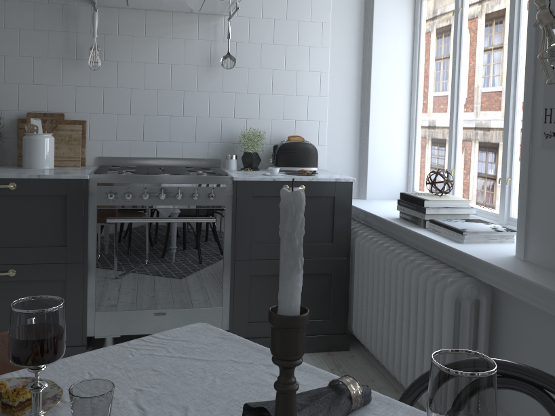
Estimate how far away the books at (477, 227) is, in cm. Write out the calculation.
Endpoints: (429, 221), (515, 231)
Actual size ≈ 41.6 cm
Apparent size = sqrt((515 - 429)^2 + (231 - 221)^2) = 87 px
Focal length ≈ 600 px
Distance = focal length * actual size / apparent size = 600 * 41.6 / 87 = 286.9 cm
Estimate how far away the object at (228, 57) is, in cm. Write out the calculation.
Endpoints: (228, 20), (228, 69)
Actual size ≈ 31.6 cm
Apparent size = 69 - 20 = 49 px
Distance = focal length * actual size / apparent size = 600 * 31.6 / 49 = 386.9 cm
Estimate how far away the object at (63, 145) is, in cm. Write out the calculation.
Endpoints: (17, 144), (83, 144)
Actual size ≈ 40.8 cm
Apparent size = 83 - 17 = 66 px
Distance = focal length * actual size / apparent size = 600 * 40.8 / 66 = 370.9 cm
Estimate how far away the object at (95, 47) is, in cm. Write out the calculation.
Endpoints: (94, 7), (94, 70)
Actual size ≈ 38.6 cm
Apparent size = 70 - 7 = 63 px
Distance = focal length * actual size / apparent size = 600 * 38.6 / 63 = 367.6 cm
